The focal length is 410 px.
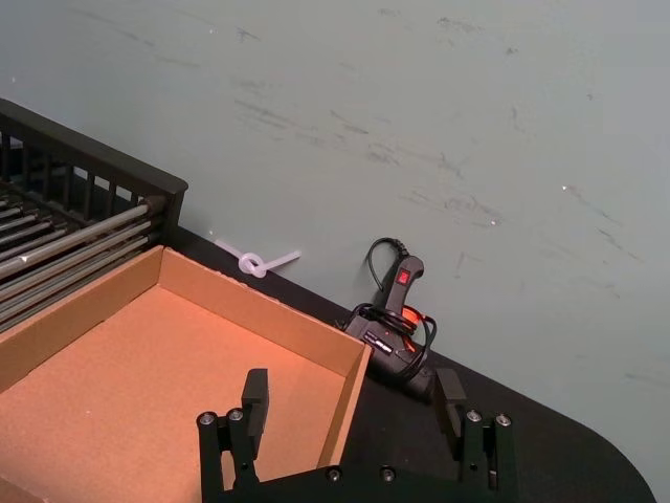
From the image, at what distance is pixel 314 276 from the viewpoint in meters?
0.452

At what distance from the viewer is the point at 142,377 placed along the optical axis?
28.7 cm

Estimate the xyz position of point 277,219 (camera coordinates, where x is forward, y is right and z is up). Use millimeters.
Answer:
(440, -63, 40)

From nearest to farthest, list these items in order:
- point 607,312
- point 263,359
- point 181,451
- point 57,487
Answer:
point 57,487, point 181,451, point 263,359, point 607,312

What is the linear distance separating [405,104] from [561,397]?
33.2 cm

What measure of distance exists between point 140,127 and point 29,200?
0.132 m

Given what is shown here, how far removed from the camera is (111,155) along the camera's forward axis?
0.368 meters

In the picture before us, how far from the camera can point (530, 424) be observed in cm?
39.6

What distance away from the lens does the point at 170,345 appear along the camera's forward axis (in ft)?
1.054

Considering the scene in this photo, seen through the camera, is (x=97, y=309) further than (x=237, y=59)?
No

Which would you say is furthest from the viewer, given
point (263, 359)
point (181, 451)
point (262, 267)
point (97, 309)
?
point (262, 267)

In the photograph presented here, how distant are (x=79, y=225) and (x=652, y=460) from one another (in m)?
0.613

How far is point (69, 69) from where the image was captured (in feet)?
1.472

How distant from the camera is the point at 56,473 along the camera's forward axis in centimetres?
21.8

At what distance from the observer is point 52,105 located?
0.471m

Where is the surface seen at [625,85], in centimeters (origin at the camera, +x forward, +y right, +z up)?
(31.2, 22.1, 13.2)

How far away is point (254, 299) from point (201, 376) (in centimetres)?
7.9

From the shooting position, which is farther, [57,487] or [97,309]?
[97,309]

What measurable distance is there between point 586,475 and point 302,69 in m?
0.447

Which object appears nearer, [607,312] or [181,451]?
[181,451]

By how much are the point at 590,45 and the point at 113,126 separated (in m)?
0.467

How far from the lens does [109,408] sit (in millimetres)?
259

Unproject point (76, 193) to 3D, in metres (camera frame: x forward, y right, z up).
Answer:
(0.419, -0.267, 0.066)
